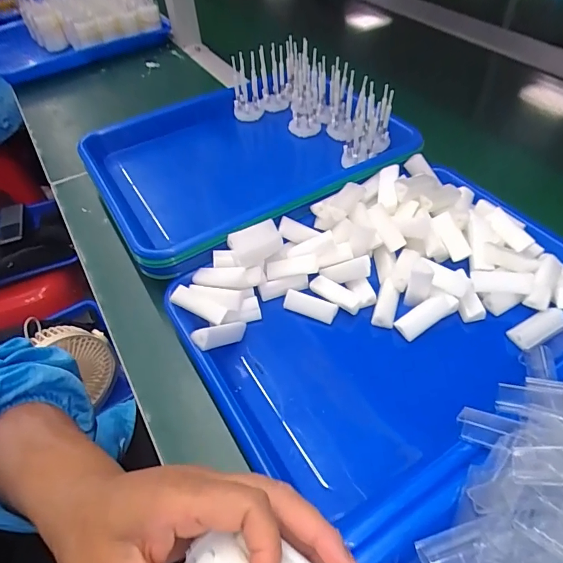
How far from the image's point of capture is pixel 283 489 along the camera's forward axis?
20.3cm

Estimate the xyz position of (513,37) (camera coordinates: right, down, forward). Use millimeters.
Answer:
(571, -602, 1032)

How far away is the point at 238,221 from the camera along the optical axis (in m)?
0.38

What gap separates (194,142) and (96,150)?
0.414 feet

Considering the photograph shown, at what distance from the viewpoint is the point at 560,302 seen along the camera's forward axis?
1.118 ft

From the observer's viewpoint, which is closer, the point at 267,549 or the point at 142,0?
the point at 267,549

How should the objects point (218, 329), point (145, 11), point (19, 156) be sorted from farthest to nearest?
point (19, 156) → point (145, 11) → point (218, 329)

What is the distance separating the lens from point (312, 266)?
37.4 centimetres

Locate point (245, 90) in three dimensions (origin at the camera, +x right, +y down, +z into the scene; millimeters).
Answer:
(-45, -243, 533)

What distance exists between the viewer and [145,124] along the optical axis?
516mm

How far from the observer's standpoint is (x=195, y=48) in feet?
2.41

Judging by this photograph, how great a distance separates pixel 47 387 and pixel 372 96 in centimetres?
41.3

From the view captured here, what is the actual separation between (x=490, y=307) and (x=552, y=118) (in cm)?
144.4

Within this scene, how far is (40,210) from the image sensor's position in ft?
3.15

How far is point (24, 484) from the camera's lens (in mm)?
239

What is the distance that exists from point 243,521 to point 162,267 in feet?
0.78

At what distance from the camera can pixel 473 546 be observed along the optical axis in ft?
0.70

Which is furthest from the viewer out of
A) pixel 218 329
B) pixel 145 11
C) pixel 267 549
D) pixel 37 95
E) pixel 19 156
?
pixel 19 156

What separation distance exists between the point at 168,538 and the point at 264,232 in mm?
258

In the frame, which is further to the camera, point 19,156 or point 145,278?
point 19,156

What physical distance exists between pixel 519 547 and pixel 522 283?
210mm

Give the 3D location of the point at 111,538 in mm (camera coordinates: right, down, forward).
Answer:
(-75, 113, 185)

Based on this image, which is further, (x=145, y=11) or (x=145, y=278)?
(x=145, y=11)
